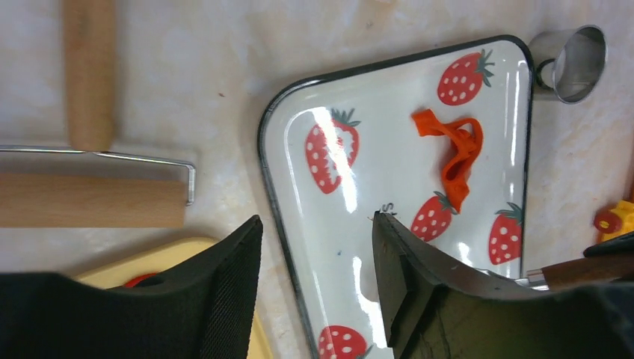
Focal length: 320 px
Operator: So if I just push forward from here, do I pass within 0.04 meters of the tray located at (353, 168)?
1) No
2) Yes
Robot: 1
Operator: Report fingertip-to-wooden roller located at (45, 200) range.
1) 0.29 meters
2) 0.16 meters
Robot: 2
Operator: What is the forward (approach-axis) distance from the jaw tips to the tray located at (353, 168)?
1) 0.06 meters
2) 0.10 meters
3) 0.15 meters
4) 0.04 meters
Robot: 2
